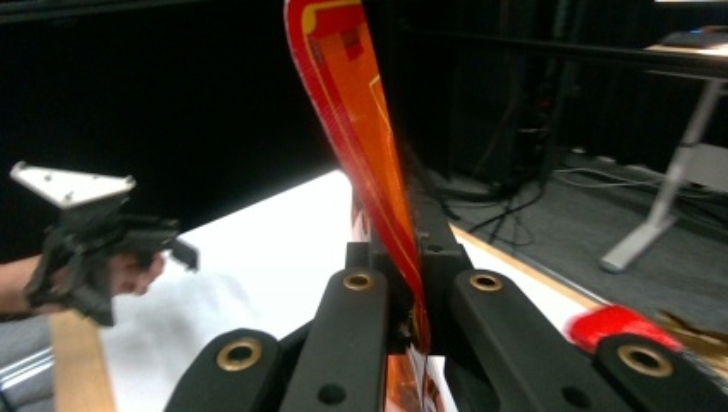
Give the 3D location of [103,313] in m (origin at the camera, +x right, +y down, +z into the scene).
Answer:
(-0.224, 0.094, 0.321)

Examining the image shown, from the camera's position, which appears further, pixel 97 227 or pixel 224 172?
pixel 224 172

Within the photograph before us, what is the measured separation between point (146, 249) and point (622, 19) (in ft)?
6.52

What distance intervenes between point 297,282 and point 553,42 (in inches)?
38.51

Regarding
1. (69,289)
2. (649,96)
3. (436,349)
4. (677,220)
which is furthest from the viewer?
(649,96)

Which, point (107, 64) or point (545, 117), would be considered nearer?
point (107, 64)

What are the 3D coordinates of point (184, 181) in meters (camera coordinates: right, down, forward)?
(-0.607, -0.082, 1.267)

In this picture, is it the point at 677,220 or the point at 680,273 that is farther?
the point at 677,220

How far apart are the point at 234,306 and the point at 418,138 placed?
55.09 inches

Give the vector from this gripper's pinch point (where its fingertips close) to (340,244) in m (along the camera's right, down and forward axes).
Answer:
(-0.045, 0.058, 0.502)

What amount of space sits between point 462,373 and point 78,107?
1.30 meters

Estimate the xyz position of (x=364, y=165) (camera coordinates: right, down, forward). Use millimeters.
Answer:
(0, -8, 71)

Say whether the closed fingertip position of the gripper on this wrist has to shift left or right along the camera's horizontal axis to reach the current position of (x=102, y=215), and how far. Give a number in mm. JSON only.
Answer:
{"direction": "left", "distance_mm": 256}

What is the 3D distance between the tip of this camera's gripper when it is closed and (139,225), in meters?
0.38

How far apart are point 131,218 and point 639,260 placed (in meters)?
1.65

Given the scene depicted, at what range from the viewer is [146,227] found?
40.3cm

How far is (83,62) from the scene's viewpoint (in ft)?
3.31

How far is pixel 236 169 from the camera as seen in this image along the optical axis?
1373mm

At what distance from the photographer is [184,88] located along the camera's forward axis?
1173 mm

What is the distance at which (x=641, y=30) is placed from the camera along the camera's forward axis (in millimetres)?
1563

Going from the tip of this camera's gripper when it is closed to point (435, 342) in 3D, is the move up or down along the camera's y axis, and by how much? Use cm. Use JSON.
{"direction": "down", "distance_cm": 2.3}

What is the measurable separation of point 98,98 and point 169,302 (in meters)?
0.83

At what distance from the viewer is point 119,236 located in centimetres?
37.3

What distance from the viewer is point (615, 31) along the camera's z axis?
1.63 m

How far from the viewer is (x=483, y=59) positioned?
143.2cm

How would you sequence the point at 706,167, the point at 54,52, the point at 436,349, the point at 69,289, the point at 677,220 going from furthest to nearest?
the point at 677,220 > the point at 706,167 > the point at 54,52 > the point at 69,289 > the point at 436,349

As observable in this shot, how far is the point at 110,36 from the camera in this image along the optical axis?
1.02 m
